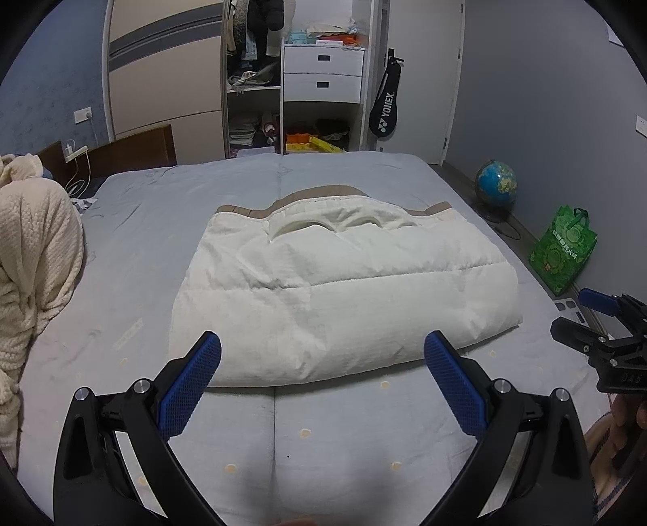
For this image, determine the depth of the surface at (267, 329). Give it in millimeters. Digits only.

267

distance camera the grey-blue bed at (162, 211)
Give it in millimeters. Digits only.

636

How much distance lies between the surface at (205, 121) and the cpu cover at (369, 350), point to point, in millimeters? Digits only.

Not in frame.

